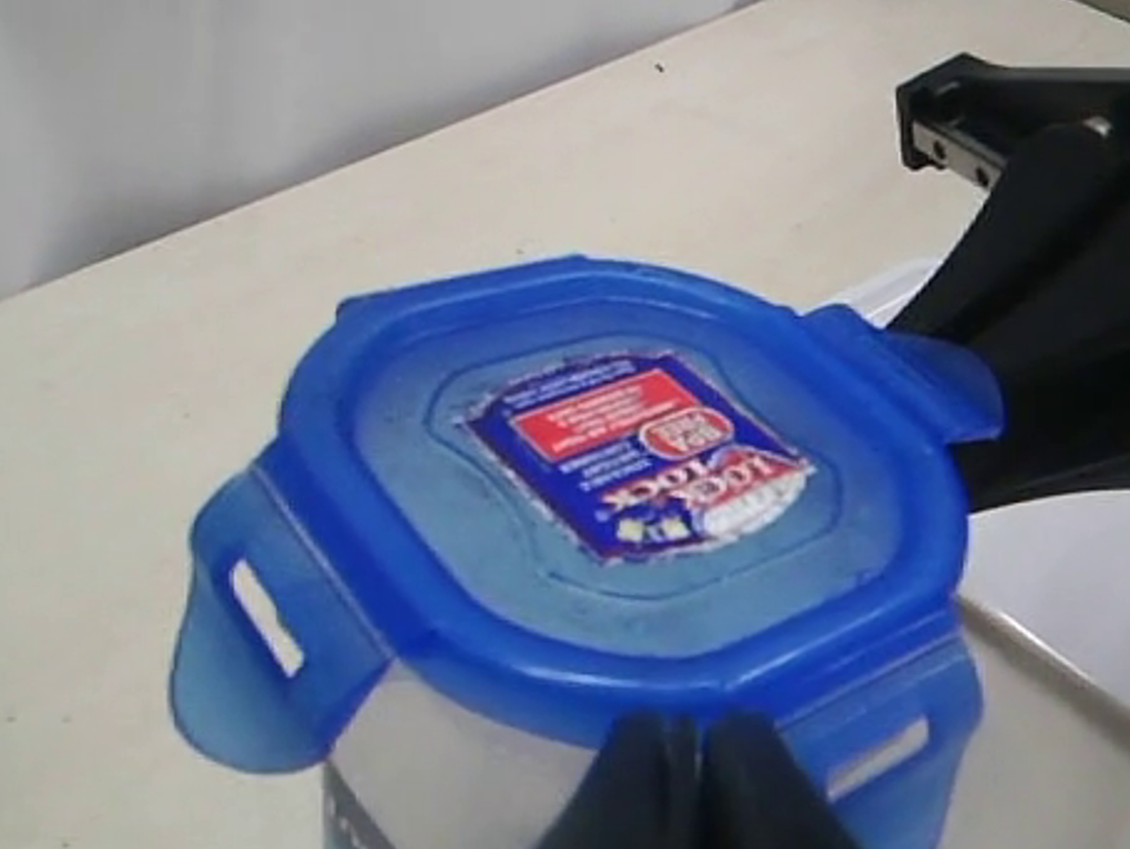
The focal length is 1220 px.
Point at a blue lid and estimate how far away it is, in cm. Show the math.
Pixel: (583, 489)
Edges: (195, 532), (954, 470)
Span in pixels = sqrt((954 - 195)**2 + (532 - 470)**2) = 762 px
True span ~ 9.4 cm
Depth = focal length * true span / span in pixels = 1220 * 9.4 / 762 = 15.0 cm
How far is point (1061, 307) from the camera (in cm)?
20.7
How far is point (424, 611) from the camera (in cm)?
12.6
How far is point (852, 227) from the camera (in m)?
0.60
